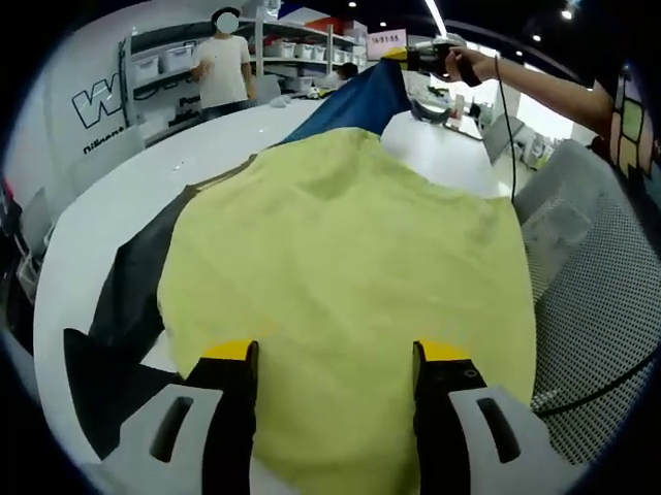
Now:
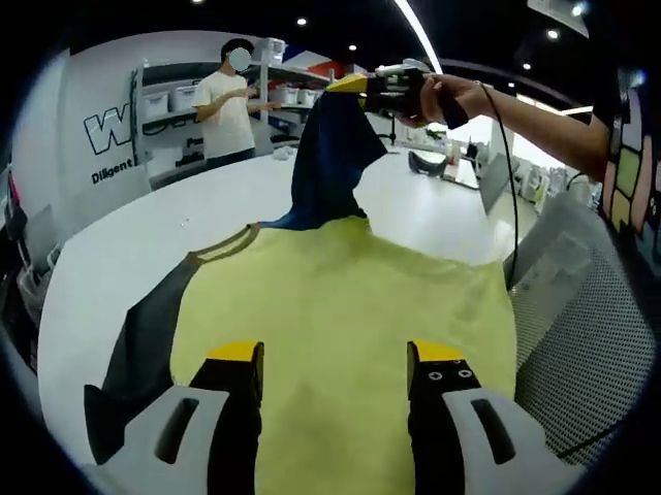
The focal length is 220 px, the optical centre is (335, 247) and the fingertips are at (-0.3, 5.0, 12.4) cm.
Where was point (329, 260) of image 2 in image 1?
[336, 181]
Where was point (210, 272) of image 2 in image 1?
[206, 200]
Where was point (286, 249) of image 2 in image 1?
[290, 172]
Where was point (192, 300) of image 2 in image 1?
[186, 227]
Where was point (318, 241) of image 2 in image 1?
[324, 165]
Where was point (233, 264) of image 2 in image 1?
[232, 190]
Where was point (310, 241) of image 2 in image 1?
[315, 165]
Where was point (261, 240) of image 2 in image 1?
[262, 165]
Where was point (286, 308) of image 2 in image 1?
[289, 225]
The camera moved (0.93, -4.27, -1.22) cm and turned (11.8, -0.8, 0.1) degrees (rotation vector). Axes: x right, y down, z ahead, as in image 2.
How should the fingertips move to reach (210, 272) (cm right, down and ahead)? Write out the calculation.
In image 1: (206, 200)
Lens distortion: too large to triangulate
Depth by eye ≈ 25.7 cm
Right of the camera ≈ -16.7 cm
Down from the camera ≈ 3.4 cm
Offset = (right, down, depth) - fingertips = (-16.7, 3.4, 25.7) - (-0.3, 5.0, 12.4) = (-16.4, -1.6, 13.3) cm
Is that point where the fingertips would close? no
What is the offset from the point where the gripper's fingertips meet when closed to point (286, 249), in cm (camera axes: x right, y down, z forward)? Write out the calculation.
In image 1: (290, 172)
Lens distortion: too large to triangulate
Depth by eye ≈ 29.8 cm
Right of the camera = (x - centre x) * depth / focal length = (286 - 335) * 29.8 / 220 = -6.6 cm
Down from the camera = (y - centre y) * depth / focal length = (249 - 247) * 29.8 / 220 = 0.3 cm
Offset = (right, down, depth) - fingertips = (-6.6, 0.3, 29.8) - (-0.3, 5.0, 12.4) = (-6.3, -4.7, 17.4) cm
Is that point where the fingertips would close? no
